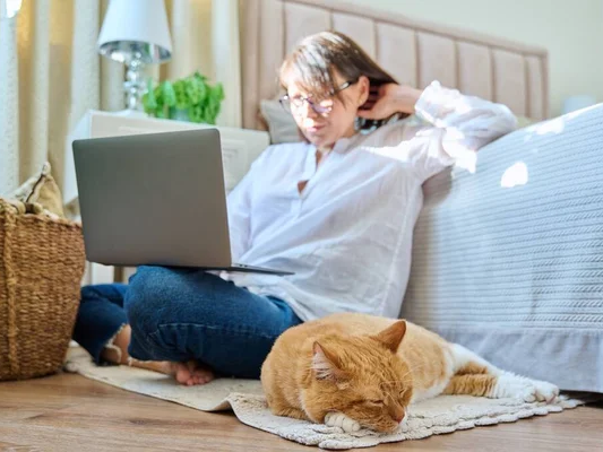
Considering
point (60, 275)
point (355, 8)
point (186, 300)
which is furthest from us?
point (355, 8)

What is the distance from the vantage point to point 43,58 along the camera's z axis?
2.25 meters

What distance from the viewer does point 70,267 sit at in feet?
5.18

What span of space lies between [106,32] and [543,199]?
1491 millimetres

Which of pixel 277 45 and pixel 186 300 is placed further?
pixel 277 45

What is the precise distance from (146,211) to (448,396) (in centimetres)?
66

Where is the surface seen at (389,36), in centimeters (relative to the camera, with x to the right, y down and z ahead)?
(37, -79, 278)

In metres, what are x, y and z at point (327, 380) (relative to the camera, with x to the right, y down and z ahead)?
(0.04, 0.21, 0.92)

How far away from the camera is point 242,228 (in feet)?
5.56

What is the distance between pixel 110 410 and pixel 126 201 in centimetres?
40

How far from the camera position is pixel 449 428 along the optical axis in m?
0.96

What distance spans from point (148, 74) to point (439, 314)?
1.47m

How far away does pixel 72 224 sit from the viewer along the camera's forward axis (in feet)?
5.16

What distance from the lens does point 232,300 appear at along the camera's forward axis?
1322 mm

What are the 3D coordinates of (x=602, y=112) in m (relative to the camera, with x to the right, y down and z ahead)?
(0.54, -0.20, 1.19)

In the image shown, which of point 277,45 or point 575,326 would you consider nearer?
point 575,326

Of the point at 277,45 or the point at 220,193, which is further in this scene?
the point at 277,45

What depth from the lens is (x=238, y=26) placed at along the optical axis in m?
2.55

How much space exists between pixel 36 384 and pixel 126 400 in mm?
331

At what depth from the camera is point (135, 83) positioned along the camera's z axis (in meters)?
2.24

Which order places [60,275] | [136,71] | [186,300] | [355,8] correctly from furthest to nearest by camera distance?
[355,8] > [136,71] > [60,275] > [186,300]

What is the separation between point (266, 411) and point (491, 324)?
543 millimetres

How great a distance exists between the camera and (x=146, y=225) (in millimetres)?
1271
